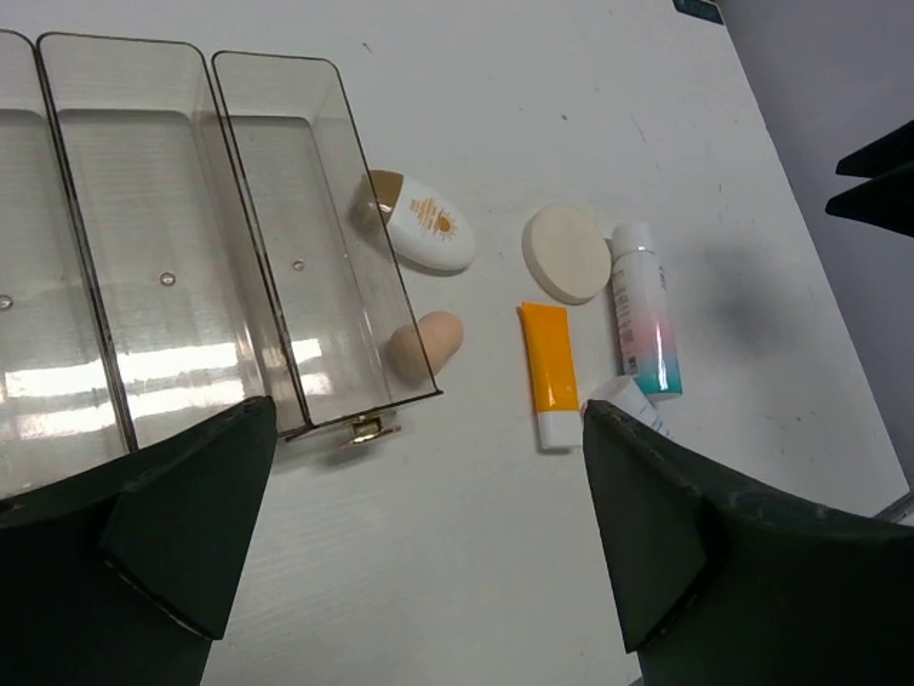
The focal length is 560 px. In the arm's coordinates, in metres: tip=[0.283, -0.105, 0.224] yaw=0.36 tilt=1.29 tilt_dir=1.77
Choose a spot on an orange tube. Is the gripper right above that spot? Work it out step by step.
Orange tube: at (550, 358)
Spot straight below the gripper: (257, 490)
Error right in the image ~ 0.204 m
Error up in the image ~ 0.110 m
Image right, in the arm's axes = (cos(yaw), sin(yaw)) = (cos(0.36), sin(0.36)) = (0.936, 0.352)
Image up, in the arm's axes = (-sin(yaw), cos(yaw)) = (-0.352, 0.936)
Move = error right * image right + error up * image up = 0.204 * (0.936, 0.352) + 0.110 * (-0.352, 0.936) = (0.152, 0.175) m
New position = tip + move = (0.283, -0.105) + (0.152, 0.175) = (0.435, 0.070) m
Length of the move = sqrt(0.152**2 + 0.175**2) = 0.232 m
Lined up (within 0.02 m)? 0.232 >= 0.02, so no
